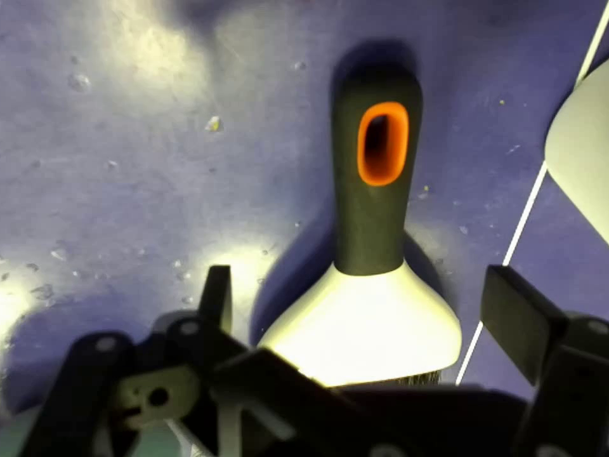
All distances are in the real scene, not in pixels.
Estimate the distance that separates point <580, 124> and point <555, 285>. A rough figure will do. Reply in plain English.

distance from point <580, 124> to point <555, 285> is roughly 141 mm

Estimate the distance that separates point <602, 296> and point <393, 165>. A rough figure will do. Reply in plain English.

distance from point <602, 296> to point <393, 165> is roughly 234 mm

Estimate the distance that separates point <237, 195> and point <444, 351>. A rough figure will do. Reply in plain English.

distance from point <237, 195> to point <444, 351> is roughly 179 mm

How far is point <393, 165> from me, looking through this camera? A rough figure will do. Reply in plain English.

Measured from the camera, point <393, 165> is 199 mm away.

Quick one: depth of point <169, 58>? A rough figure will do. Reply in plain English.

The camera is separated from point <169, 58> by 180 mm.

